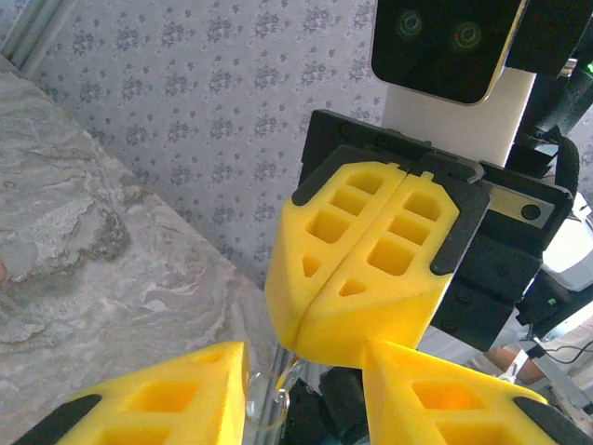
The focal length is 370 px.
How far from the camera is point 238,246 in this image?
0.776 meters

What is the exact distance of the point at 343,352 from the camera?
9.0 cm

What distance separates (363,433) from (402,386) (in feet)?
1.411

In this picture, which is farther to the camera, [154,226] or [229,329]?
[154,226]

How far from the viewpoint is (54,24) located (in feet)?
2.191

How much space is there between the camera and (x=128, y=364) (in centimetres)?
40.2

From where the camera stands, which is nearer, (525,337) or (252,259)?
(525,337)

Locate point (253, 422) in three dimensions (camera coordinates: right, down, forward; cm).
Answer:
(-5.5, 25.9, 47.1)

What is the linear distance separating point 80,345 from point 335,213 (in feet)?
1.253

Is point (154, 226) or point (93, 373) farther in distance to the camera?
point (154, 226)

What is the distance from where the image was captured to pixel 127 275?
49.3 cm

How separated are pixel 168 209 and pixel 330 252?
0.637 m

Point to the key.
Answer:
[289,370]

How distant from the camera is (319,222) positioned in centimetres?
10.7

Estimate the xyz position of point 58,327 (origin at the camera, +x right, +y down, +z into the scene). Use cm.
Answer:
(-24.4, 10.7, 37.3)

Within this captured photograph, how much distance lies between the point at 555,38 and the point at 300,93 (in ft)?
1.974

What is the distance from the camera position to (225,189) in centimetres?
74.2

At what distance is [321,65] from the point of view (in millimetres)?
653
